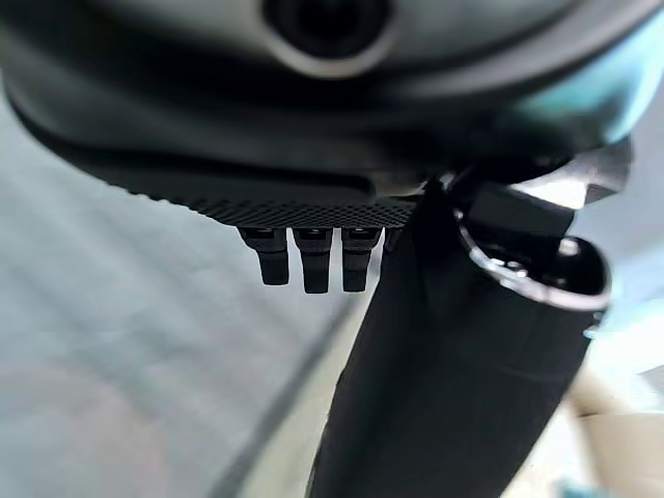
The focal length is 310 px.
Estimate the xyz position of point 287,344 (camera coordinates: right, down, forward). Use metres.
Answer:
(-0.152, 0.215, 0.807)

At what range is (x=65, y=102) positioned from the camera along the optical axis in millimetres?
52

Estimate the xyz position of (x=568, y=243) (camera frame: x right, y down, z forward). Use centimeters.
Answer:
(3.9, -0.3, 5.6)

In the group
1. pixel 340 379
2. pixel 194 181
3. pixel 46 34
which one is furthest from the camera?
pixel 340 379

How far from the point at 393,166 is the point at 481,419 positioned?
5.0 cm

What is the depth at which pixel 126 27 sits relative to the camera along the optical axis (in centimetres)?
4.3

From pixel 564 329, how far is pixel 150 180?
3.20 inches

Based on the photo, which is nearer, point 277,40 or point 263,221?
point 277,40

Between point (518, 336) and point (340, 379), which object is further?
point (340, 379)

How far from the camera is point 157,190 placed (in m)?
0.068

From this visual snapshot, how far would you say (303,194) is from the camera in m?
0.069

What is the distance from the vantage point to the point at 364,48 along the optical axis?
0.150 ft

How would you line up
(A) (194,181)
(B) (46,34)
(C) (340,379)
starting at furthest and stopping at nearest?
1. (C) (340,379)
2. (A) (194,181)
3. (B) (46,34)

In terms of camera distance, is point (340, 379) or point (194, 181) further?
point (340, 379)

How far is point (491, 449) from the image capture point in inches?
2.37

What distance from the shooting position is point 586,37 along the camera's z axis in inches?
1.77

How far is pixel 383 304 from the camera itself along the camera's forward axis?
0.218 ft

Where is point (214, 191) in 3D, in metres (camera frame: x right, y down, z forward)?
(-0.029, -0.015, 0.069)

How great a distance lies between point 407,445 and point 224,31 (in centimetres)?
7.8

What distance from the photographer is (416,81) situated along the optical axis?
0.049m

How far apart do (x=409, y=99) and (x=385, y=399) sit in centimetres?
5.7

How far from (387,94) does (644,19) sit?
4.3 cm

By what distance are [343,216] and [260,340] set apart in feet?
2.493
